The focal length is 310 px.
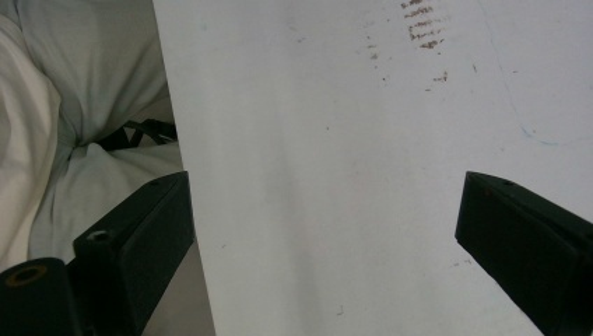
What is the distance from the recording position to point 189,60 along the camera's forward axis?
26.4 centimetres

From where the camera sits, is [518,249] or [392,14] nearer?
[518,249]

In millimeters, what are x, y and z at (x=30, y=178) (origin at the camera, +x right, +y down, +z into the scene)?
(-281, 12, 319)

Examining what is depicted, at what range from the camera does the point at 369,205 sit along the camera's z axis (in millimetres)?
258

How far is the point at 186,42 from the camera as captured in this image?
0.266 meters

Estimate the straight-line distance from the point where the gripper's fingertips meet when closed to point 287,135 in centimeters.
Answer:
15.4

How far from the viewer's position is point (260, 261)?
247 mm

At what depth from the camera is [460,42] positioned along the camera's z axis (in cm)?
28.3

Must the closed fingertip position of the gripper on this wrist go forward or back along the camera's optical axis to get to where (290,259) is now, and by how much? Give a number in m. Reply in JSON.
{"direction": "forward", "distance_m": 0.136}

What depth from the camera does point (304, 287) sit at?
0.809 feet

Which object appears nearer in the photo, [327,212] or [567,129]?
[327,212]

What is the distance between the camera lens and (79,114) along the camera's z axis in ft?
1.341

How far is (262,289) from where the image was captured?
0.245 metres

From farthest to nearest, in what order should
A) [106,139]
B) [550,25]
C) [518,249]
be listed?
[106,139]
[550,25]
[518,249]

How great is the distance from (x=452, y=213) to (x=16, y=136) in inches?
17.45

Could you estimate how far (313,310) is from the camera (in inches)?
9.63

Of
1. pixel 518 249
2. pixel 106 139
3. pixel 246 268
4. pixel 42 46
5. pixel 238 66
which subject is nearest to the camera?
pixel 518 249

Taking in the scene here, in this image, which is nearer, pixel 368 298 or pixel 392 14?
pixel 368 298

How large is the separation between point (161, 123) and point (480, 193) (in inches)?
29.12

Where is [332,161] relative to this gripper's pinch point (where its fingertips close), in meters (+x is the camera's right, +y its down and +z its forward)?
(0.022, -0.012, 0.149)

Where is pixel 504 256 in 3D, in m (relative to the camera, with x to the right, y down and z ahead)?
(0.054, 0.023, 0.078)

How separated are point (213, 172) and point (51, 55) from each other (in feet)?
0.971

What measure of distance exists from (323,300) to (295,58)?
20.8 cm

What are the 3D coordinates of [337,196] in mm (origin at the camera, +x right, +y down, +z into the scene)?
(35, 25, 257)

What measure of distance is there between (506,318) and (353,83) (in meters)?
0.238

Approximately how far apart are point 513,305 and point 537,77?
8.17 inches

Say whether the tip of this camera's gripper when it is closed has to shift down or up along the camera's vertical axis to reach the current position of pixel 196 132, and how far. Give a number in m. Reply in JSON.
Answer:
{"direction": "up", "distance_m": 0.036}
